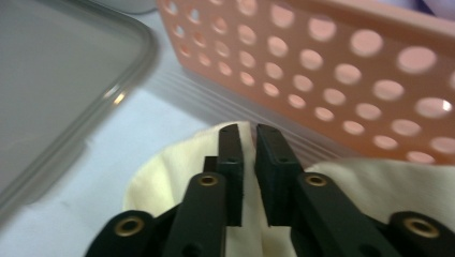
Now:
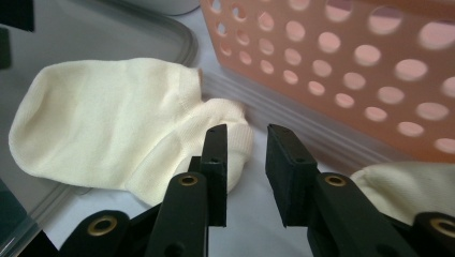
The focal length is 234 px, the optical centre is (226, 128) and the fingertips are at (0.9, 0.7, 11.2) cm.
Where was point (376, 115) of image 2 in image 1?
[323, 114]
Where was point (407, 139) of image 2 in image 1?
[351, 137]
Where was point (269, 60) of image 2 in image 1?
[226, 62]
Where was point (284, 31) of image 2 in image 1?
[237, 34]
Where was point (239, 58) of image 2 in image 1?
[199, 59]
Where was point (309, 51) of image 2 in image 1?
[261, 55]
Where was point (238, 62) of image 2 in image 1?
[198, 63]
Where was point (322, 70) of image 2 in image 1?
[274, 72]
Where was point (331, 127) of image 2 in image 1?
[286, 127]
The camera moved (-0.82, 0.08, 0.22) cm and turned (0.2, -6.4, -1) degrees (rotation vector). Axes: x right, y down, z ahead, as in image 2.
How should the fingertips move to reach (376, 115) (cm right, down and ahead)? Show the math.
Same point in image 1: (323, 114)
Lens distortion: small
With the camera's turn undone = (323, 114) rotated by (-0.2, 6.4, 1) degrees = (355, 116)
Parallax in x = 355 − 376 = -21 px
Pixels from centre = 355 − 226 = 129 px
Depth = (focal length × move right − pixels from centre × move ahead) / parallax = (234 × (-0.82) − 129 × 0.22) / (-21) = (-191.88 − 28.38) / (-21) = -220.26 / (-21) = 10.5 cm
Right of the camera = (x − centre x) × depth / focal length = (376 − 226) × 10.5 / 234 = 6.7 cm
Down from the camera = (y − centre y) × depth / focal length = (115 − 128) × 10.5 / 234 = -0.6 cm
Offset = (right, down, depth) − fingertips = (6.7, -0.6, 10.5) − (0.9, 0.7, 11.2) = (5.8, -1.3, -0.7) cm
Between the fingers? no
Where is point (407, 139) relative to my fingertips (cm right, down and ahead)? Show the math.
Same point in image 1: (351, 137)
Lens distortion: small
With the camera's turn undone = (351, 137) rotated by (-0.2, 6.4, 1) degrees = (387, 141)
Parallax in x = 387 − 407 = -20 px
Pixels from centre = 387 − 226 = 161 px
Depth = (focal length × move right − pixels from centre × move ahead) / parallax = (234 × (-0.82) − 161 × 0.22) / (-20) = (-191.88 − 35.42) / (-20) = -227.3 / (-20) = 11.4 cm
Right of the camera = (x − centre x) × depth / focal length = (407 − 226) × 11.4 / 234 = 8.8 cm
Down from the camera = (y − centre y) × depth / focal length = (139 − 128) × 11.4 / 234 = 0.5 cm
Offset = (right, down, depth) − fingertips = (8.8, 0.5, 11.4) − (0.9, 0.7, 11.2) = (7.9, -0.2, 0.2) cm
Between the fingers? no
